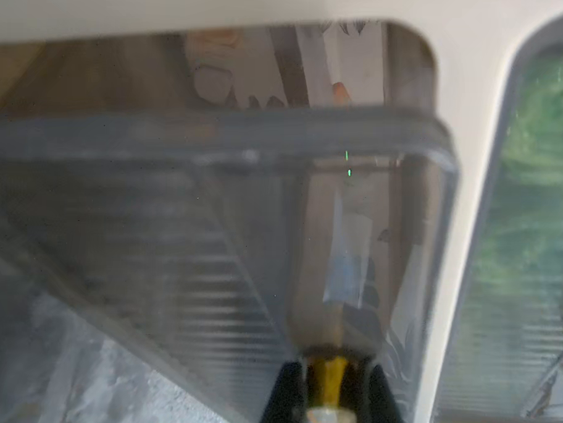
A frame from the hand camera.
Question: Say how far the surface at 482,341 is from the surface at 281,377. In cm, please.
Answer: It comes to 4.6 centimeters.

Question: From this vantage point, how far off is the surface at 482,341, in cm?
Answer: 9.4 centimeters or so.

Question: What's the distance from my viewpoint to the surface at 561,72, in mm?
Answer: Roughly 42 millimeters.

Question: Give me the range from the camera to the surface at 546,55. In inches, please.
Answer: Looks like 1.6 inches.

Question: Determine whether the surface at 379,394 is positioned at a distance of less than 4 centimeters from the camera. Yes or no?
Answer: No.

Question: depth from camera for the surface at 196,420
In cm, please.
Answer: The camera is 17.1 centimeters from the surface at 196,420.

